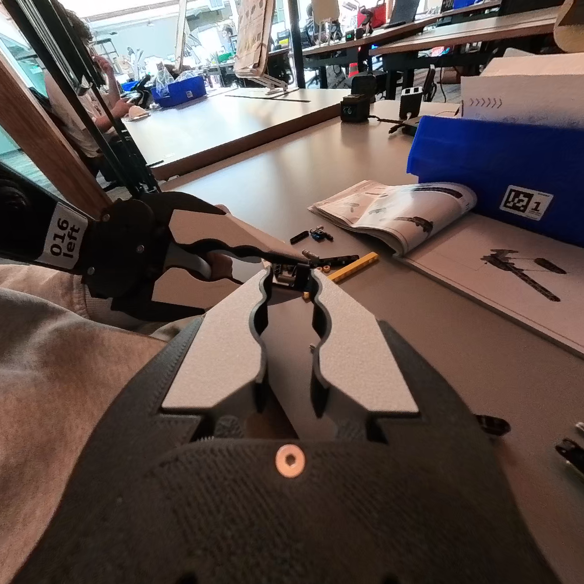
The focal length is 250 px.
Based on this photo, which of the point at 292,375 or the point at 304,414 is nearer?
the point at 304,414

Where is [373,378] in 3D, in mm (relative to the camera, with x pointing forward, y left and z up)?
(72, -24, -25)

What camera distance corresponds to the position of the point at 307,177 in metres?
0.491

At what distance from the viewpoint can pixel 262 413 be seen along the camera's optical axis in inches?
7.63

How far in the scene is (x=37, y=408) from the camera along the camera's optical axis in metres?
0.137

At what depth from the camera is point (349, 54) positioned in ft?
6.770

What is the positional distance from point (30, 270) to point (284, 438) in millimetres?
299

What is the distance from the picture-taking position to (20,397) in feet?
0.448

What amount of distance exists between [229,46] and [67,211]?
6.212 metres

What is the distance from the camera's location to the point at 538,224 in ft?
0.870

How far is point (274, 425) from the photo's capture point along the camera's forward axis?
187mm

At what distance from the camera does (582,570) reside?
0.116m

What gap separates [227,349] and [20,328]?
19.1 centimetres

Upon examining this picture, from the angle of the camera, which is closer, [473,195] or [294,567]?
[294,567]

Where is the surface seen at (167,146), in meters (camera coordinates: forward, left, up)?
(0.765, 0.389, 0.454)

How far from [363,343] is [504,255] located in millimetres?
265

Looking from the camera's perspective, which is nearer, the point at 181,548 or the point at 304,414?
the point at 181,548

